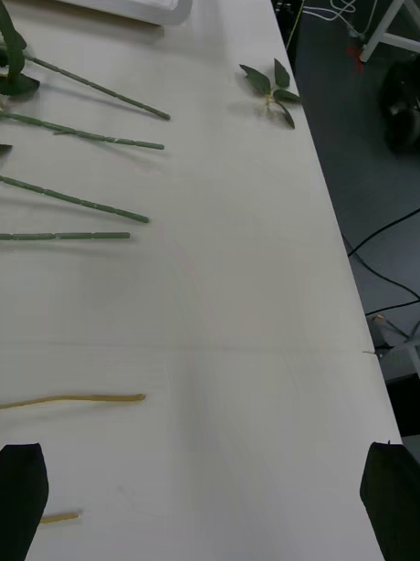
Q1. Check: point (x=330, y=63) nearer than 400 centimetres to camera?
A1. Yes.

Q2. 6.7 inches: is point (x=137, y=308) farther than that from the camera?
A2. Yes.

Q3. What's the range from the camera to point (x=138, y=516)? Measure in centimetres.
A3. 23.1 centimetres.

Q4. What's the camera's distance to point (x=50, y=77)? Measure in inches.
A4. 16.2 inches.

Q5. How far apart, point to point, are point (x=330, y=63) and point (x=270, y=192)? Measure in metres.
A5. 2.444 metres.

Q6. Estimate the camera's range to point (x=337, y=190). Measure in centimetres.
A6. 170.7 centimetres.

